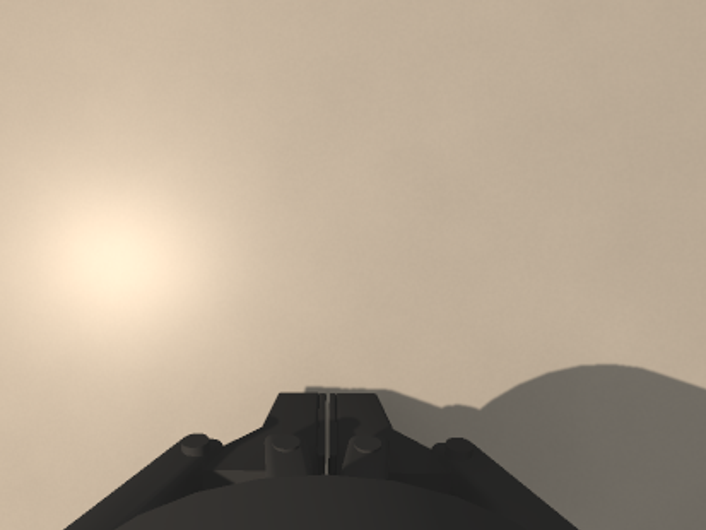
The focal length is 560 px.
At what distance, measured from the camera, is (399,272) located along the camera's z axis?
0.398 ft

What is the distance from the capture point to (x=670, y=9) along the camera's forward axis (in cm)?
11.6

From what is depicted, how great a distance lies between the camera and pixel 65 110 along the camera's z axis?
128 mm

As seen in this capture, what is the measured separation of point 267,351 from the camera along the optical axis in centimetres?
12.4

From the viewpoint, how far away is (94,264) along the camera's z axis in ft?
0.418

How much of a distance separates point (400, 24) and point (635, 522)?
0.375ft

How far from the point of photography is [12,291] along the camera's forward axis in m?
0.129

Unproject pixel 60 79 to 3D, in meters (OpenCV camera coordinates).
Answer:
(-0.067, -0.043, 0.128)

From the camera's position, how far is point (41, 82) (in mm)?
128

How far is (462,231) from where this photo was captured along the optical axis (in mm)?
120

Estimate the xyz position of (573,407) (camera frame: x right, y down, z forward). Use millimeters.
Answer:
(46, 30, 118)

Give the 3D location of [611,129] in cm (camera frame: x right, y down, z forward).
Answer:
(5.2, -2.7, 11.8)

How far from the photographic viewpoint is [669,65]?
11.7cm

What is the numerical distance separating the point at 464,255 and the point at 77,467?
101mm

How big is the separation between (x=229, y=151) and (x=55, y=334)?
2.33 inches
